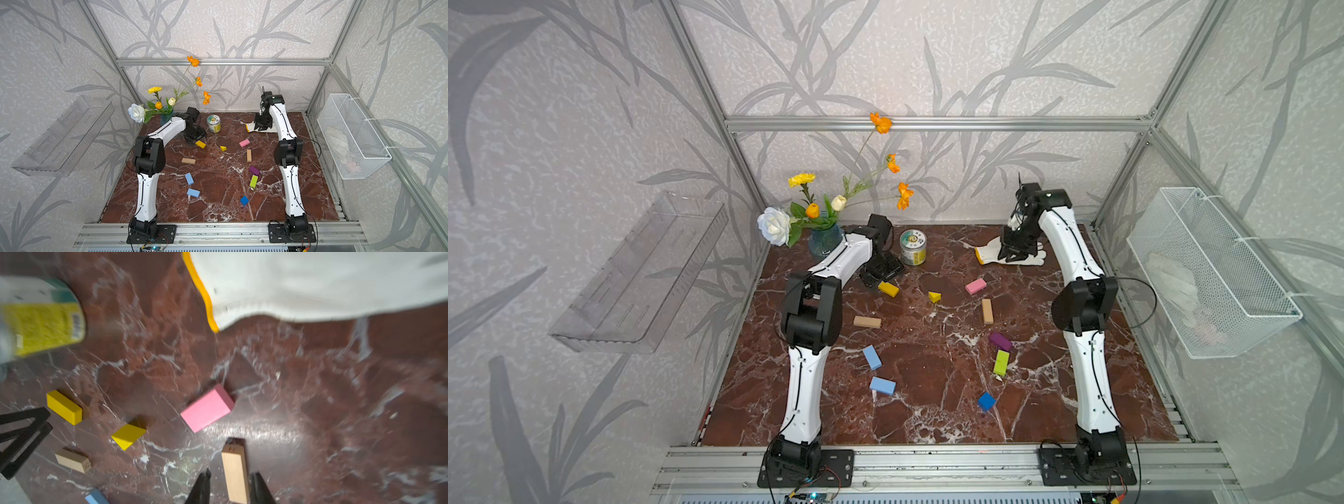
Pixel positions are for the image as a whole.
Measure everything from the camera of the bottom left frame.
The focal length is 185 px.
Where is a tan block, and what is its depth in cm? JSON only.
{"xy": [235, 465], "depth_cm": 22.3}
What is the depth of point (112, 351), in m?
0.243
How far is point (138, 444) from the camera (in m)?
0.293
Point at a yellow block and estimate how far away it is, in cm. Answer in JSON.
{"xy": [64, 407], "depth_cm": 30.2}
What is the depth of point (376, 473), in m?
0.184
